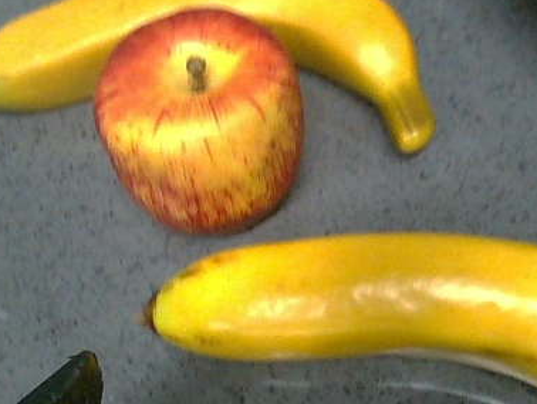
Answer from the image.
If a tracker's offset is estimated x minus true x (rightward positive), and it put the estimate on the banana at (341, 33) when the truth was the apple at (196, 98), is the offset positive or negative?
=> Positive.
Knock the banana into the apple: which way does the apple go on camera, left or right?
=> Left.
